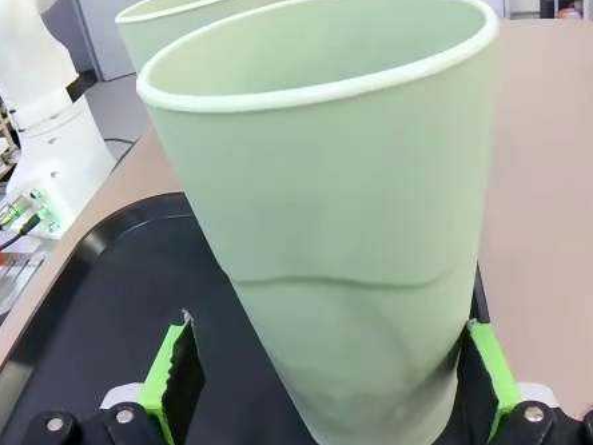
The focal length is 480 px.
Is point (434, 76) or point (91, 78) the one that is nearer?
point (434, 76)

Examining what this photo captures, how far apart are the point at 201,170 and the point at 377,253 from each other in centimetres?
3.5

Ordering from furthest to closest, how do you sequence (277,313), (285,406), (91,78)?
1. (91,78)
2. (285,406)
3. (277,313)

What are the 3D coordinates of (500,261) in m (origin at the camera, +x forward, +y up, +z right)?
(0.254, -0.022, 0.113)

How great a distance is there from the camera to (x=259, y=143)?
0.07 m

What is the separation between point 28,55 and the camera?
19.46 inches

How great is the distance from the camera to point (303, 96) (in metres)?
0.07

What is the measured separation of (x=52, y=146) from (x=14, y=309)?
339 millimetres

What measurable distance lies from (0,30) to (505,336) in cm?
55.8

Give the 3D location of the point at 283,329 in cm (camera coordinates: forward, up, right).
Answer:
(11.2, -2.5, -0.3)

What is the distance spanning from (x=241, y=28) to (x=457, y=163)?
0.07 m

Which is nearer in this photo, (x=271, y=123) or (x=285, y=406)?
(x=271, y=123)

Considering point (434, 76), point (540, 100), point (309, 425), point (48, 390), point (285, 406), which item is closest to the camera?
point (434, 76)

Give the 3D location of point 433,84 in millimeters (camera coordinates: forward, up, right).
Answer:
(68, 20, 20)

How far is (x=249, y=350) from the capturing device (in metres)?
0.24

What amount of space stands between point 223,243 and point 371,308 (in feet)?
0.11

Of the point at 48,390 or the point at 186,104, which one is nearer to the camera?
the point at 186,104

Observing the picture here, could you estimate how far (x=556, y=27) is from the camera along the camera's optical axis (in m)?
0.57

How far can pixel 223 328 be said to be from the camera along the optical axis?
25.4 cm

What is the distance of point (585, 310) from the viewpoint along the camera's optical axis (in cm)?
21.2

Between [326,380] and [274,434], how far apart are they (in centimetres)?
9.0

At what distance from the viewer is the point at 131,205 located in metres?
0.36

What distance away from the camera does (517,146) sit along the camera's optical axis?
0.34 metres
